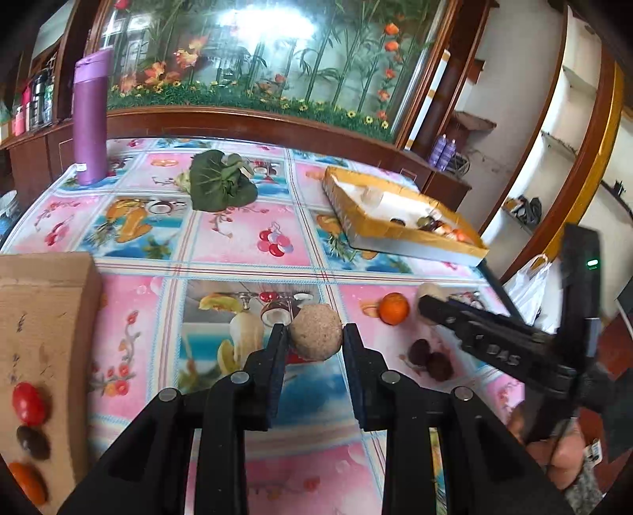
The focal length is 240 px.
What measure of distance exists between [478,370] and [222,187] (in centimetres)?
38.2

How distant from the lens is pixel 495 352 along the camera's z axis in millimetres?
105

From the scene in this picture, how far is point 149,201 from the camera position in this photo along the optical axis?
0.259 metres

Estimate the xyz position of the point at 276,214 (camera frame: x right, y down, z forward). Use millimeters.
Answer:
(-52, -70, 315)

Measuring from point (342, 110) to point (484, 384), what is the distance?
1.349 m

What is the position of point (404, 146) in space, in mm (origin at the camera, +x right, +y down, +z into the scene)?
(531, -718, 1258)

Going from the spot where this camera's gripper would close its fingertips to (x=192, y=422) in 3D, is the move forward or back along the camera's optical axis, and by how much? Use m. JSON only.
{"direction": "back", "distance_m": 0.068}

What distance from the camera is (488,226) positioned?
1.082 m

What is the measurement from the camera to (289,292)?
223mm

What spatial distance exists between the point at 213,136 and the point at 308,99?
513 millimetres

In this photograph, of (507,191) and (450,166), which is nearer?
(507,191)

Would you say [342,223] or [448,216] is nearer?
[342,223]

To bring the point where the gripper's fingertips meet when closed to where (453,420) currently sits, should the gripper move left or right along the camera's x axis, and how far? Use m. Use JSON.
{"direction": "right", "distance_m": 0.044}

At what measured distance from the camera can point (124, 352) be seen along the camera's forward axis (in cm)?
12.9

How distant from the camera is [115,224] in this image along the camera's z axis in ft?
0.691

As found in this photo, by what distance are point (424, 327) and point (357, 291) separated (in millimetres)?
85

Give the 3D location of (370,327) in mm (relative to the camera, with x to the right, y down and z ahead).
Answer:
(52, 57, 221)

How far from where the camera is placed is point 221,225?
0.870 ft

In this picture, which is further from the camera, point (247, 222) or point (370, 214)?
point (370, 214)

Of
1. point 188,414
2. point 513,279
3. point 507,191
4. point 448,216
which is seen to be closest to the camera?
point 188,414

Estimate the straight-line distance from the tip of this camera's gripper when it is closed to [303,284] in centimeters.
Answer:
10.6

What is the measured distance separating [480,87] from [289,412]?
213.6cm

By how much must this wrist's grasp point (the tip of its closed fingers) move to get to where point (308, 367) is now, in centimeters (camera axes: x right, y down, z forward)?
(-0.5, 4.2, 4.4)

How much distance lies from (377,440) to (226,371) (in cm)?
12.1

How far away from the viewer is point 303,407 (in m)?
0.149

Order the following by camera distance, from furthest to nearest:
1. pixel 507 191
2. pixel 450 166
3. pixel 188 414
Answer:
pixel 450 166
pixel 507 191
pixel 188 414

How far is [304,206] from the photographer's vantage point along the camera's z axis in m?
0.353
